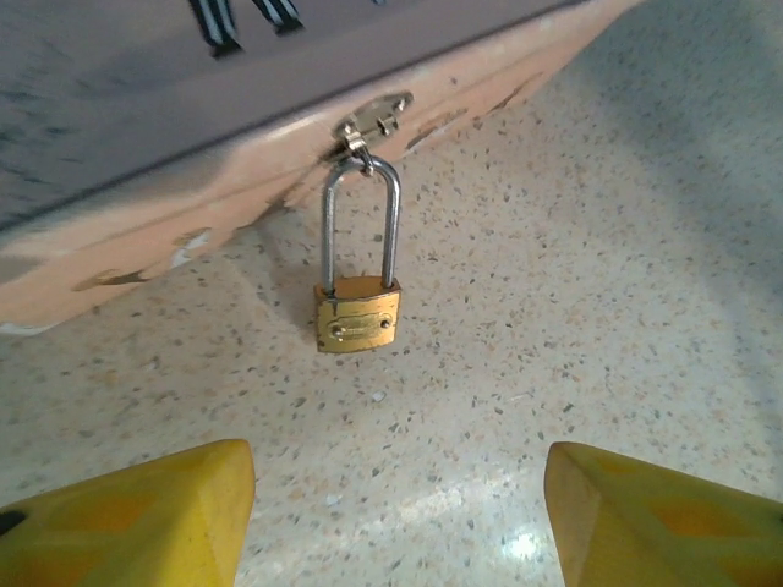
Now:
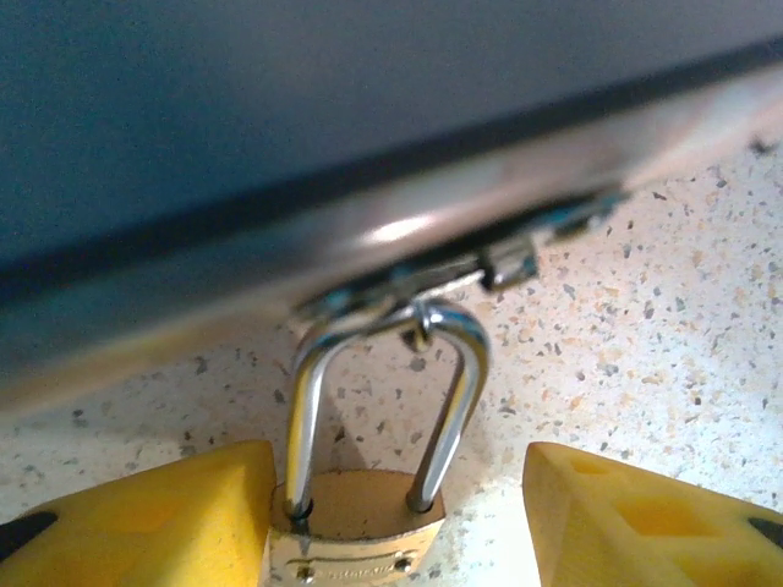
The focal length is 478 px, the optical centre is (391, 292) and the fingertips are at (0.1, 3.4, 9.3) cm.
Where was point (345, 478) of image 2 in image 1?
[349, 280]
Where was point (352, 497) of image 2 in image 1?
[354, 286]
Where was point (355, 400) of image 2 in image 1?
[346, 260]
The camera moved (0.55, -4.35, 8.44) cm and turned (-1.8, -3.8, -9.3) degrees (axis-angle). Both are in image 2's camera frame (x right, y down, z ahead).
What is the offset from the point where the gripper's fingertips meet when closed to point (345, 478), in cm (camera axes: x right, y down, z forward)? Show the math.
Match in image 1: (349, 280)
Lens distortion: small
With the camera's turn undone = (349, 280) rotated by (1.8, 3.8, 9.3) degrees = (384, 261)
Shift in y = 261 - 478 = -217 px
Pixels from centre = 261 - 292 = -31 px
Depth = (focal length * move down - pixels from centre * move ahead) / shift = (478 * (-4.35) - (-31) * 8.44) / (-217) = (-2079.3 - (-261.64)) / (-217) = -1817.66 / (-217) = 8.4 cm
Right of the camera = (x - centre x) * depth / focal length = (345 - 391) * 8.4 / 478 = -0.8 cm
Down from the camera = (y - centre y) * depth / focal length = (478 - 292) * 8.4 / 478 = 3.3 cm
Offset = (right, down, depth) - fingertips = (-0.8, 3.3, 8.4) - (0.1, 3.4, 9.3) = (-0.9, -0.1, -0.9) cm
Between the fingers? yes
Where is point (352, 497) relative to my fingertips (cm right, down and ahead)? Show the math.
Match in image 1: (354, 286)
Lens distortion: small
With the camera's turn undone = (354, 286) rotated by (1.8, 3.8, 9.3) degrees = (388, 268)
Shift in y = 268 - 497 = -229 px
Pixels from centre = 268 - 292 = -24 px
Depth = (focal length * move down - pixels from centre * move ahead) / shift = (478 * (-4.35) - (-24) * 8.44) / (-229) = (-2079.3 - (-202.56)) / (-229) = -1876.74 / (-229) = 8.2 cm
Right of the camera = (x - centre x) * depth / focal length = (352 - 391) * 8.2 / 478 = -0.7 cm
Down from the camera = (y - centre y) * depth / focal length = (497 - 292) * 8.2 / 478 = 3.5 cm
Offset = (right, down, depth) - fingertips = (-0.7, 3.5, 8.2) - (0.1, 3.4, 9.3) = (-0.8, 0.1, -1.1) cm
Between the fingers? yes
